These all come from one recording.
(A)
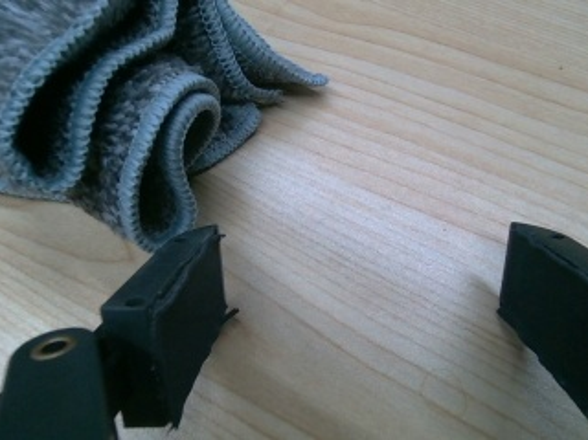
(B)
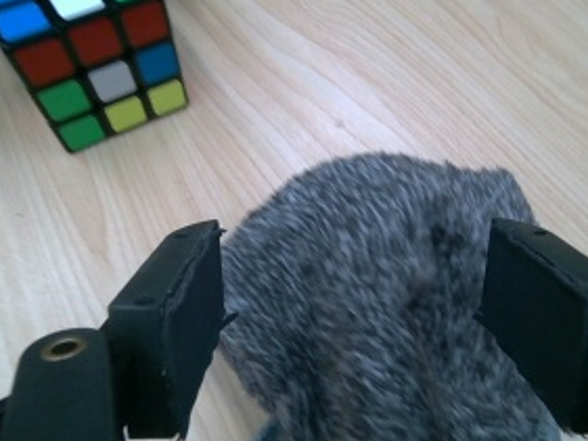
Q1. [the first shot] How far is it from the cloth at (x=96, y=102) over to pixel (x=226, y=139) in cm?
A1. 4.5

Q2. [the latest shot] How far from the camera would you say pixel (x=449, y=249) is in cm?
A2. 12.9

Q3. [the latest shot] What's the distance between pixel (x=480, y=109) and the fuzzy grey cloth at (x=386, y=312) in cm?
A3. 14.2

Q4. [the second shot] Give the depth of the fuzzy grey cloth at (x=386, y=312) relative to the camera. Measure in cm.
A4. 11.5

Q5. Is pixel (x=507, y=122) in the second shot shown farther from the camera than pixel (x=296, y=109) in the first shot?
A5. Yes.

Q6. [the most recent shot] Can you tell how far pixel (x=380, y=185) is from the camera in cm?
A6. 13.8

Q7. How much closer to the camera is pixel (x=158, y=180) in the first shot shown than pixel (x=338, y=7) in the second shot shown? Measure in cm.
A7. 14.1

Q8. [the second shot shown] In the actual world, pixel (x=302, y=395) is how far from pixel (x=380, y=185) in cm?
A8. 6.5

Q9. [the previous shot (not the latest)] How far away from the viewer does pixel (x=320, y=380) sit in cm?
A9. 9.9

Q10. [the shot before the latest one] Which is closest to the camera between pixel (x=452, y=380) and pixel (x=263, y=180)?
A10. pixel (x=452, y=380)

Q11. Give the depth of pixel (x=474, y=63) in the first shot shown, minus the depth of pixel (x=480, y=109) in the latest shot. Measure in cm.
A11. -6.7

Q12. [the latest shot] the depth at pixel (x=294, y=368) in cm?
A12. 13.1

